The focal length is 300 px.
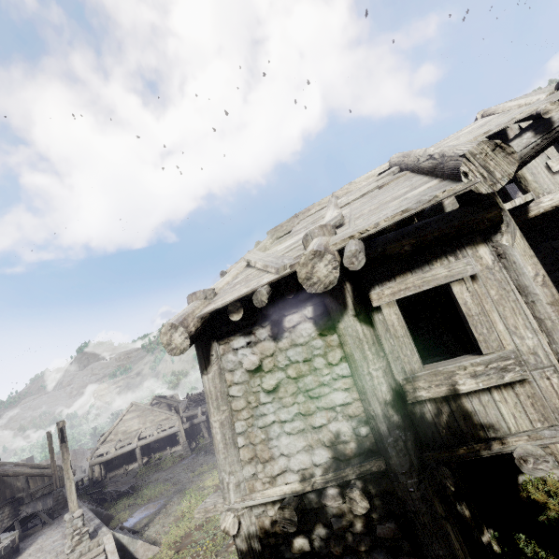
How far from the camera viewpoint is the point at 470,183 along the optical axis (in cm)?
336

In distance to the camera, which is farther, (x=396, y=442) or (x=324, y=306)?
(x=324, y=306)

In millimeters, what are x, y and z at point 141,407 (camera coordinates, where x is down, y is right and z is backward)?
(14330, -15516, -33667)

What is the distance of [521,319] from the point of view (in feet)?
11.8

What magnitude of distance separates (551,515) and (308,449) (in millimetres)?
5711

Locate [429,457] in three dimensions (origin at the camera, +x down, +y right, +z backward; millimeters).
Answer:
(2201, 1851, -3726)

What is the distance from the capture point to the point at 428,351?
8.08 metres

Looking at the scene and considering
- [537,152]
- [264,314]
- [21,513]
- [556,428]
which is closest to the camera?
[556,428]

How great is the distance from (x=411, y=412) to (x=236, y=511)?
117 inches

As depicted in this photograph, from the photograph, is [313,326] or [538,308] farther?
[313,326]

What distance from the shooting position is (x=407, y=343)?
4.08 meters

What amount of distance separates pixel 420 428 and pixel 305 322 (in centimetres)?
205

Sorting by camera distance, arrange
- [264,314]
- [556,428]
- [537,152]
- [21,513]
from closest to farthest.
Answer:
1. [556,428]
2. [264,314]
3. [537,152]
4. [21,513]

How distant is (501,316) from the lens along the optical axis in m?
3.68

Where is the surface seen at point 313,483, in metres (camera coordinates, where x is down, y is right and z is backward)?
(2.81, 0.47, -4.15)

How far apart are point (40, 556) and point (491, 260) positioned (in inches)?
749

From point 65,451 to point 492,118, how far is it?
1869 cm

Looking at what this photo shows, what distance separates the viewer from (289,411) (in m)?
4.55

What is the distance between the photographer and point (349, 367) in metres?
4.26

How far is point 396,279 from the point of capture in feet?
14.1

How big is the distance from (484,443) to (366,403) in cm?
134

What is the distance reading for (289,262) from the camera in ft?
14.5

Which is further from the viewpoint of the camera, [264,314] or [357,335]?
[264,314]
